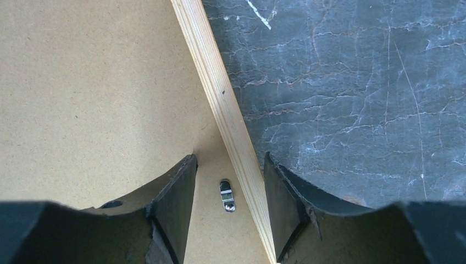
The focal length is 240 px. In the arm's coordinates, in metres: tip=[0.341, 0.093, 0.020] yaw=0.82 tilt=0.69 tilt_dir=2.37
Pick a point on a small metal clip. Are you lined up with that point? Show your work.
Small metal clip: at (225, 187)
Going straight down, the gripper lands at: (229, 156)
Offset right in the picture ≈ -0.003 m
Offset up in the picture ≈ -0.022 m
Picture right, in the arm's axes = (cos(yaw), sin(yaw)) = (cos(0.82), sin(0.82)) = (0.682, 0.731)
Picture up, in the arm's axes = (-sin(yaw), cos(yaw)) = (-0.731, 0.682)
Move = offset right × picture right + offset up × picture up = -0.003 × (0.682, 0.731) + (-0.022) × (-0.731, 0.682) = (0.014, -0.017) m
Target = tip + move = (0.341, 0.093) + (0.014, -0.017) = (0.355, 0.076) m
Distance to move = √(0.014² + (-0.017)²) = 0.022 m
Lined up (within 0.02 m)? 0.022 ≥ 0.02, so no
